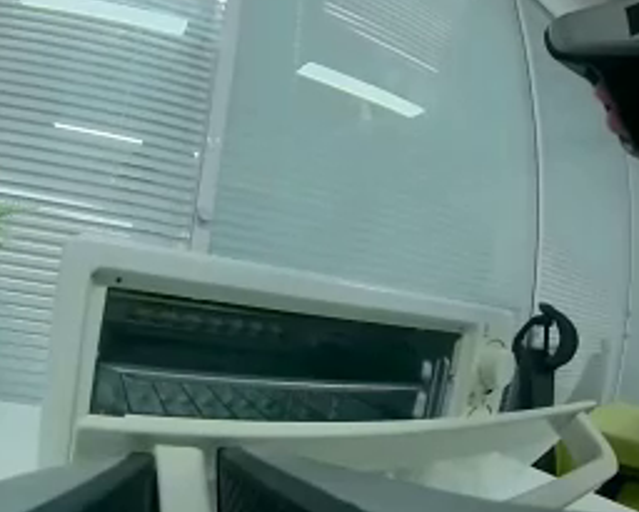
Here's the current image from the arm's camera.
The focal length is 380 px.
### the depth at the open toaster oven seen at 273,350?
About 0.287m

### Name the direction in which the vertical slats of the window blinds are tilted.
The slats are horizontal, not vertical.

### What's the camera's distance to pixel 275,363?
About 0.288m

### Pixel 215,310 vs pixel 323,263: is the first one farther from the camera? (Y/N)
N

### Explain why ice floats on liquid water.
Ice floats because it is less dense than liquid water.

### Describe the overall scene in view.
A pale toaster oven stands with its door open, showing a wire rack inside. Behind it are glass panels and horizontal blinds, with bright ceiling lights reflected in the glass. Dark gripper parts show along the bottom edge, and a black object with a curved top stands to the right of the oven.

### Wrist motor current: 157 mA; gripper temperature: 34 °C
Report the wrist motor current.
157 mA

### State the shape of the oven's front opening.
Roughly rectangular

